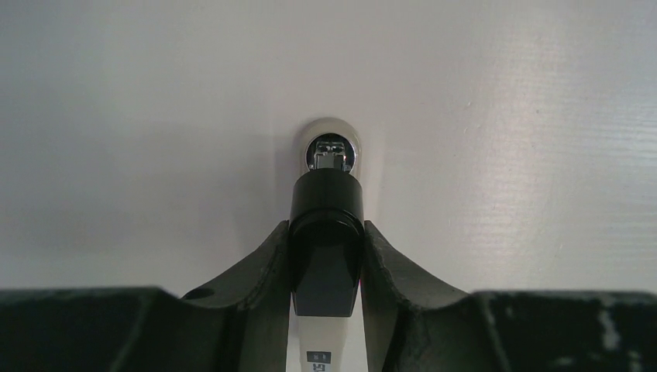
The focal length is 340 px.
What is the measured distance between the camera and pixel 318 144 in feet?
0.623

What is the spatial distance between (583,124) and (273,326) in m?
0.211

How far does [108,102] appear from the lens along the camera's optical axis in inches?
7.52

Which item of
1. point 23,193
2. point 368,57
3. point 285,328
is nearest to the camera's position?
point 285,328

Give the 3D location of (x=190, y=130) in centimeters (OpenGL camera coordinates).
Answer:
(-8.3, 3.4, -19.5)

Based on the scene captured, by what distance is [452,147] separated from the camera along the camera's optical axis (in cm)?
19.8

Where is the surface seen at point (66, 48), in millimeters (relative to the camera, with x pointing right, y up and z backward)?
(-147, 78, -183)

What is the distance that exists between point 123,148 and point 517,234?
250 mm

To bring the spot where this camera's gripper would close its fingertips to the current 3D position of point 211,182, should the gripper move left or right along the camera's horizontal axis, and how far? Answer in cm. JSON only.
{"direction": "left", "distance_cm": 7.1}

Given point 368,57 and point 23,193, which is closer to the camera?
point 368,57

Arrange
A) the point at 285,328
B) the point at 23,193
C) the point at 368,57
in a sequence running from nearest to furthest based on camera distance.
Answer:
the point at 285,328 → the point at 368,57 → the point at 23,193

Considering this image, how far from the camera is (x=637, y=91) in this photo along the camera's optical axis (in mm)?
188

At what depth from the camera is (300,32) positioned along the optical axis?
0.180 meters

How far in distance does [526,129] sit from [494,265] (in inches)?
3.50

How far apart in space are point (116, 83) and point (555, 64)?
0.811 ft

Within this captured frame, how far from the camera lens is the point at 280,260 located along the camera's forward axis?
0.318ft

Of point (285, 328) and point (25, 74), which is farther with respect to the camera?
point (25, 74)

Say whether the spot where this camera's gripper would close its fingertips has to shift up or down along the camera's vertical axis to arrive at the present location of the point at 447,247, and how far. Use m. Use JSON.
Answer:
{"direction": "down", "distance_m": 0.021}

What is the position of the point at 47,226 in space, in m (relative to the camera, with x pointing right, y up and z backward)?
(-0.182, -0.024, -0.212)

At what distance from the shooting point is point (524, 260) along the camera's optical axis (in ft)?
0.717

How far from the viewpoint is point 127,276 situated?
0.729ft

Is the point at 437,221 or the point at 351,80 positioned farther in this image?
the point at 437,221

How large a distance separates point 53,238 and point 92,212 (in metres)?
0.034

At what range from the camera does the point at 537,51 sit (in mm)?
182

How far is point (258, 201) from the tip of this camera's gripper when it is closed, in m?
0.073

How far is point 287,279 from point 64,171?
0.187m

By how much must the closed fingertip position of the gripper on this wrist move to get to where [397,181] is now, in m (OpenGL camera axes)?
(0.042, 0.022, -0.054)
